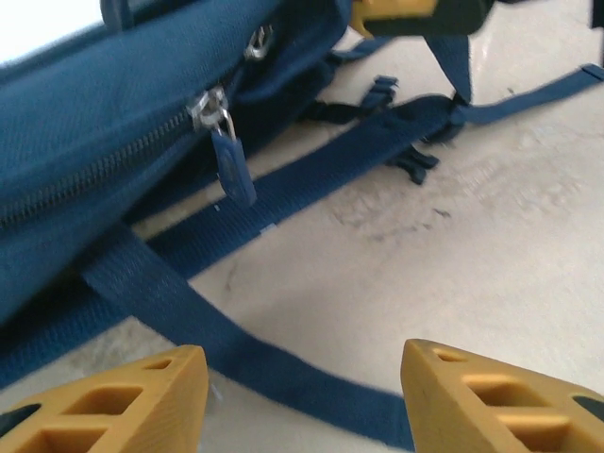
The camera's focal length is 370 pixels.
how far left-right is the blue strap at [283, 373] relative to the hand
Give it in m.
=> Just about 0.011 metres left.
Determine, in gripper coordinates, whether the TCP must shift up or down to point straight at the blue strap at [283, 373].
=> Go down.
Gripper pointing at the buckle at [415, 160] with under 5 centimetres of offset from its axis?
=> No.
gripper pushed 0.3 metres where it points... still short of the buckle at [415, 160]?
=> No.
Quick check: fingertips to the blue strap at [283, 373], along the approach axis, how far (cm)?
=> It's 6.5 centimetres.
